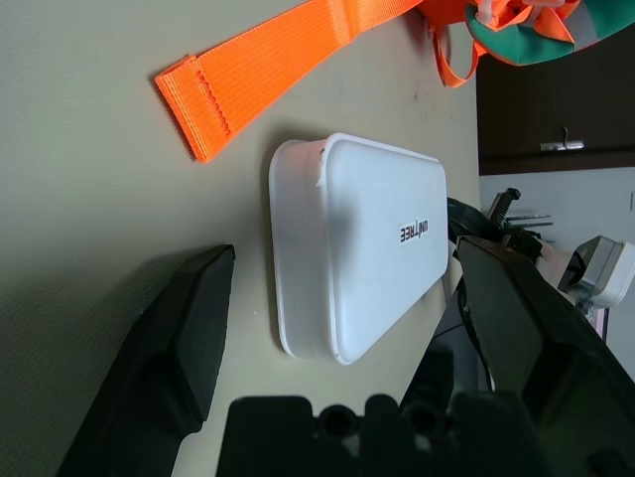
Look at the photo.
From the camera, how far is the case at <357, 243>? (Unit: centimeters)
About 15.0 centimeters.

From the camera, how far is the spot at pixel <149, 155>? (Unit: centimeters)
About 10.5 centimeters.

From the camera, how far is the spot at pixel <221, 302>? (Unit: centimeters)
About 11.0 centimeters.

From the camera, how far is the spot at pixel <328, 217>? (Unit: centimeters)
About 13.6 centimeters.

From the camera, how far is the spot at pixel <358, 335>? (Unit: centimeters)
About 15.2 centimeters.

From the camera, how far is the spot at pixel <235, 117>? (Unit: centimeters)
About 13.5 centimeters.

